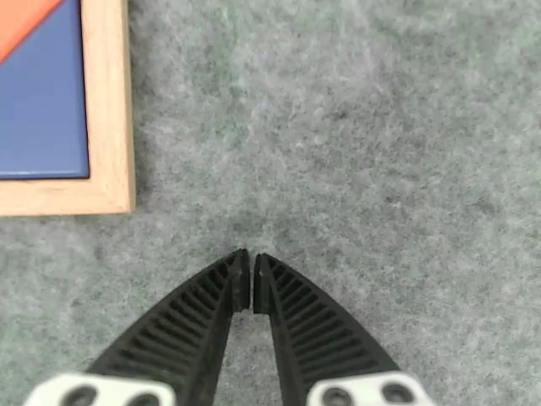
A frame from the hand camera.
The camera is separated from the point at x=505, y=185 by 136 millimeters.
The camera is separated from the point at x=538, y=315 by 144 millimeters.
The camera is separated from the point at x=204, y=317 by 100 millimeters.
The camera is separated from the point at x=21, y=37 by 104 millimeters.
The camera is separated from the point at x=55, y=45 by 105 millimeters.
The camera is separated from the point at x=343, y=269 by 130 millimeters.
